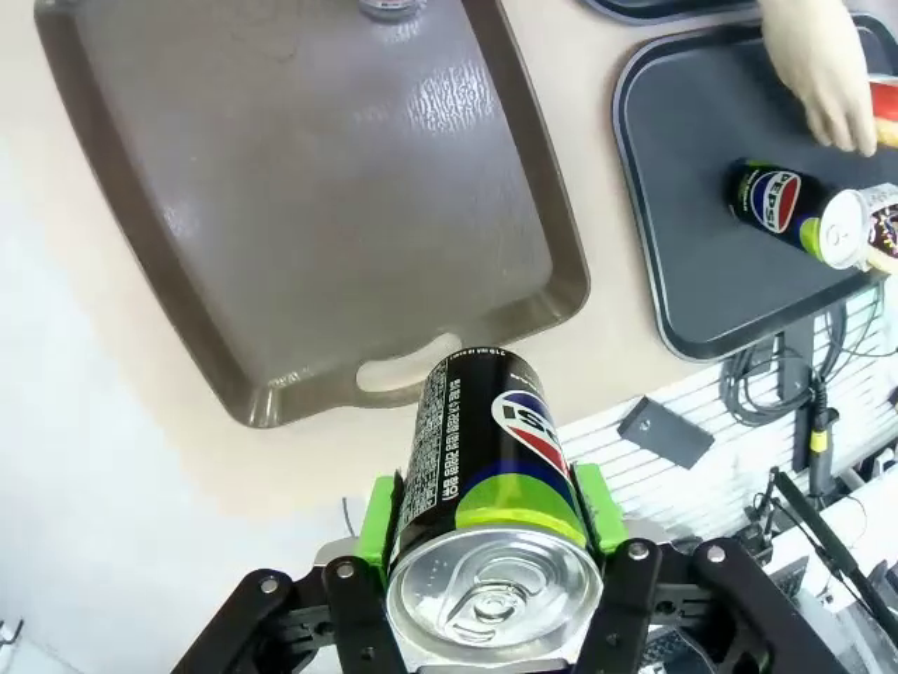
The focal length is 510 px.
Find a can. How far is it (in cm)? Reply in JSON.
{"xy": [494, 583], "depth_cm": 10.7}
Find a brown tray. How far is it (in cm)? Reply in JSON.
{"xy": [331, 183], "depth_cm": 32.1}
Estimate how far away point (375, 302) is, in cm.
36.5
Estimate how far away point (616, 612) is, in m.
0.085
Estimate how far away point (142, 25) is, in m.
0.252
